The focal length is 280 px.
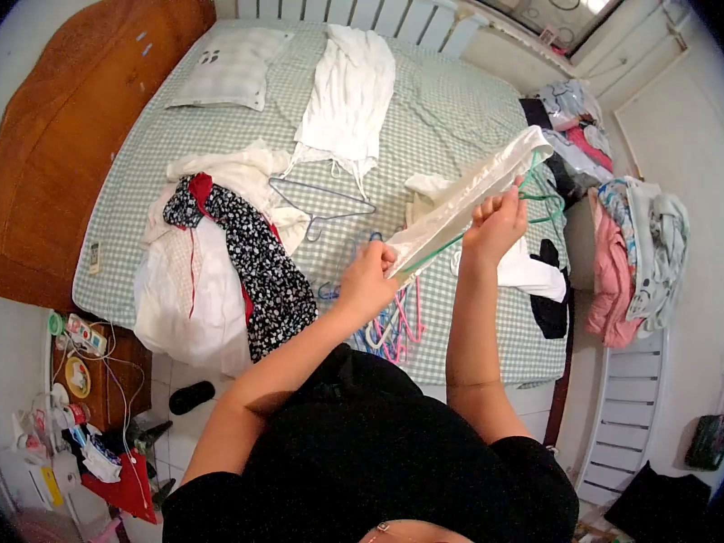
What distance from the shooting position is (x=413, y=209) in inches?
38.44

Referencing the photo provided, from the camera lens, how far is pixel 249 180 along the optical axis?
81.4 centimetres

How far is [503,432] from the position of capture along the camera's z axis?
27.2 centimetres

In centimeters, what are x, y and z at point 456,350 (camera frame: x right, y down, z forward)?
(13.9, 11.5, 38.1)

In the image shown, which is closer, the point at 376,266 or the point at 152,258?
the point at 376,266

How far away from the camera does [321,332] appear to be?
1.185 feet

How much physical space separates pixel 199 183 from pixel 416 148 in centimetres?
84.8

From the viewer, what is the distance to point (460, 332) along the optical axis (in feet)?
1.231

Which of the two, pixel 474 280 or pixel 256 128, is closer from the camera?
pixel 474 280

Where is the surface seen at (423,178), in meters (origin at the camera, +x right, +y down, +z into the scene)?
(0.229, -0.340, 0.972)

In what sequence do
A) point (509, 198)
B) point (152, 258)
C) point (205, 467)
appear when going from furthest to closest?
point (152, 258)
point (509, 198)
point (205, 467)

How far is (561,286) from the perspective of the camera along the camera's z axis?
1.024 m

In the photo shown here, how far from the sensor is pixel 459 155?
42.52 inches

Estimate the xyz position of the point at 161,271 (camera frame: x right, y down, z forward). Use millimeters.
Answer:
(-615, 1, 698)

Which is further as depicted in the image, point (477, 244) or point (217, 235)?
point (217, 235)

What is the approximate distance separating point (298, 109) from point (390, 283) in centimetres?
96.0

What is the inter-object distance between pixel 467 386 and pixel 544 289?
90.5 centimetres

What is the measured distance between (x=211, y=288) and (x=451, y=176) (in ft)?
3.151

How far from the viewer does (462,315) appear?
37.1 cm

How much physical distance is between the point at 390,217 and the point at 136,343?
142.4 cm

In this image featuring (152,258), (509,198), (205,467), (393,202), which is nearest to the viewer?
(205,467)

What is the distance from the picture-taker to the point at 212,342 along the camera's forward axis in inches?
29.21

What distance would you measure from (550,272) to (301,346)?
110.9cm
